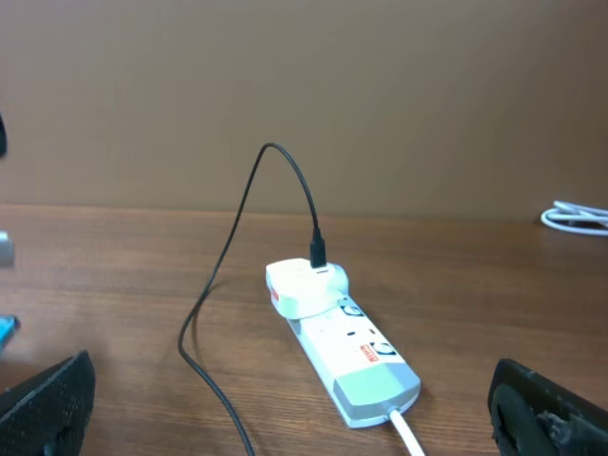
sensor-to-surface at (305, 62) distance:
0.555 meters.
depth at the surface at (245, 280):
0.473 meters.
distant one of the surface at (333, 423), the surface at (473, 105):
The surface at (473, 105).
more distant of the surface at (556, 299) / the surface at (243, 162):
The surface at (243, 162).
